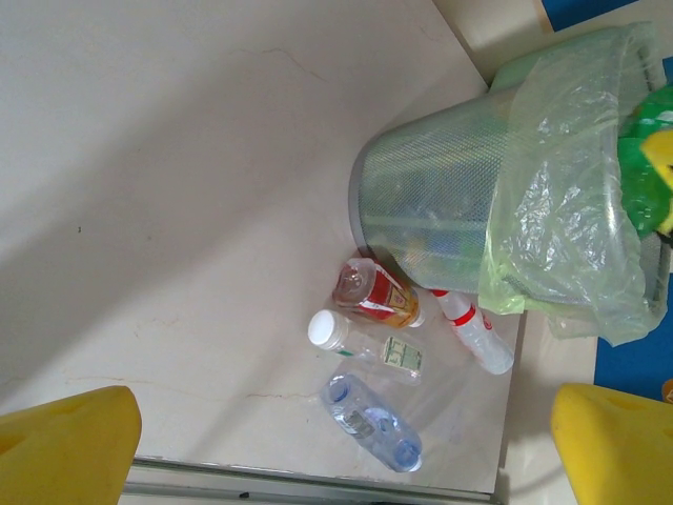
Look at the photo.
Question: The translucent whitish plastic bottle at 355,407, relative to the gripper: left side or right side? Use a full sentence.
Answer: The lateral correction needed for the translucent whitish plastic bottle at 355,407 is to the right.

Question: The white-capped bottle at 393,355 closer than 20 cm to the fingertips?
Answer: No.

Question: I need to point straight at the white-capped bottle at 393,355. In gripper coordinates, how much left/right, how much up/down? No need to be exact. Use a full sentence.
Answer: Aligning the claw with the white-capped bottle at 393,355 in the end effector's frame takes 6 cm right and 23 cm down.

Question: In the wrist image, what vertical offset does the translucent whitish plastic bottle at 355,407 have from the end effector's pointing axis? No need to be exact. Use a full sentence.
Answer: Aligning the fingers with the translucent whitish plastic bottle at 355,407, as seen in the wrist camera, takes a vertical move of 26 cm down.

